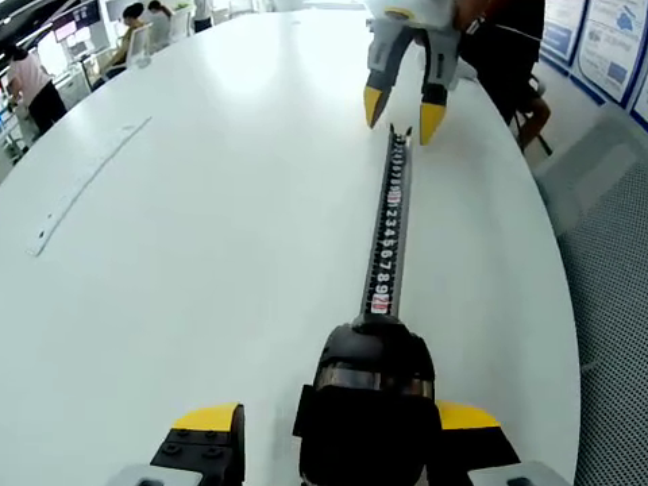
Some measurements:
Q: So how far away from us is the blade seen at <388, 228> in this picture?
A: 21.6 cm
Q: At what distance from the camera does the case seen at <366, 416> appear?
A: 6.8 cm
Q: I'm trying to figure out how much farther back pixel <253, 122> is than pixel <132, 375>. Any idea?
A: 18.9 cm
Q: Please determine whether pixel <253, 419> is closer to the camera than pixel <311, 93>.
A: yes
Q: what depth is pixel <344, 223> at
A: 23.0 cm
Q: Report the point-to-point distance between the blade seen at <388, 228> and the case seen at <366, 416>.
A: 16.4 cm
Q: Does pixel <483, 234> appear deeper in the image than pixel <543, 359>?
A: yes
